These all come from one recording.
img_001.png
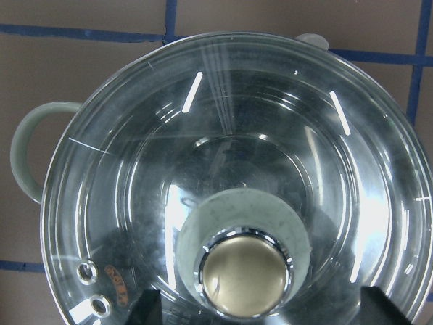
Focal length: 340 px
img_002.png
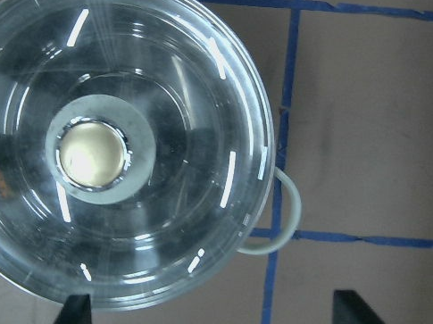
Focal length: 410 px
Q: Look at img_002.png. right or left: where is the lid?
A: Left
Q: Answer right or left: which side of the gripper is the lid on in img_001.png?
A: Right
